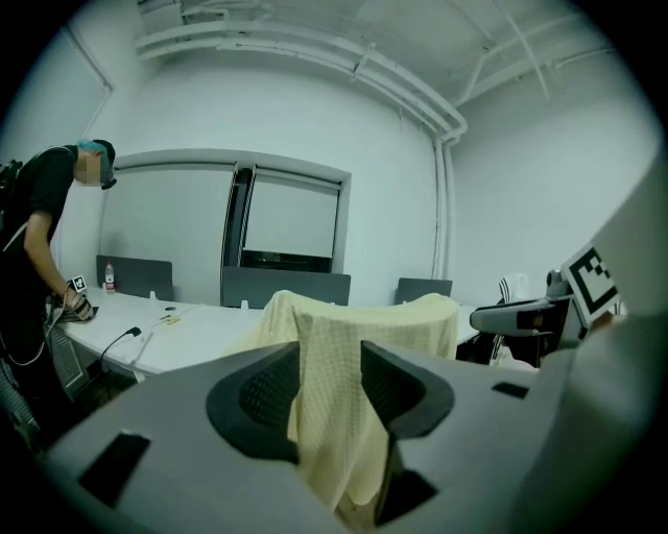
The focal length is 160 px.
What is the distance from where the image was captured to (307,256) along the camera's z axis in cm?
121.8

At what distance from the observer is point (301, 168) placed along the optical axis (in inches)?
41.16

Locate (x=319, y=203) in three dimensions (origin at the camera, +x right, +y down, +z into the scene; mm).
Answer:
(-102, -486, 1207)

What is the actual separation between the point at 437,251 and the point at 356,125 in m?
1.419

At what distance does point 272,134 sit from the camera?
2.858ft

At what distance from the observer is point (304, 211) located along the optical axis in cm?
116.7

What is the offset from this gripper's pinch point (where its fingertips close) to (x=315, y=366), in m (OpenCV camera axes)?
(-0.025, 0.047, 0.029)

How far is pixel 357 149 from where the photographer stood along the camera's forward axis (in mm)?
1093

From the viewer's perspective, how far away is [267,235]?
3.569 feet

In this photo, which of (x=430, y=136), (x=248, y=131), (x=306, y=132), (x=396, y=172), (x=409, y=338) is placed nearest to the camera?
(x=409, y=338)

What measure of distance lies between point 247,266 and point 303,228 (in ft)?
1.642

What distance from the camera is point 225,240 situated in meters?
1.010

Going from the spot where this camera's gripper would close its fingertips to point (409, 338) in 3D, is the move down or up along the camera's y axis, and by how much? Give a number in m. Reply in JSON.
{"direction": "down", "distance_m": 0.025}

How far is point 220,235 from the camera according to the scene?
3.052 feet

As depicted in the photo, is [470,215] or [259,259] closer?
[259,259]

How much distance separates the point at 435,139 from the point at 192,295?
111.70 inches

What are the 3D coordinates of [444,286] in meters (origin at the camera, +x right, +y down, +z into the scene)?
(1.090, 0.212, 1.351)

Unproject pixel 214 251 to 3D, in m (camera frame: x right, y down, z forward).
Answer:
(-0.800, -0.087, 0.921)

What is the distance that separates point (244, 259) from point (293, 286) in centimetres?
46.1

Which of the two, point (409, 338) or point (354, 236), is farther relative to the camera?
point (354, 236)

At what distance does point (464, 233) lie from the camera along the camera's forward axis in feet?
4.543

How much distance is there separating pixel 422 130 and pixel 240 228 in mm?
2177

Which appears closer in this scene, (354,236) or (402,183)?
(354,236)

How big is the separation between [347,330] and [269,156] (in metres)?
1.180

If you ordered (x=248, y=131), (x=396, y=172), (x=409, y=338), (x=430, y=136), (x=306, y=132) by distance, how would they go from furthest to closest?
(x=430, y=136), (x=396, y=172), (x=306, y=132), (x=248, y=131), (x=409, y=338)

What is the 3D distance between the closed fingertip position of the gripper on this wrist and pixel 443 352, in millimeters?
176

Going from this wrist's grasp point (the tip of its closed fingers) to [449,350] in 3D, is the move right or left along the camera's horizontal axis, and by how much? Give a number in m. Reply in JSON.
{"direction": "right", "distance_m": 0.159}
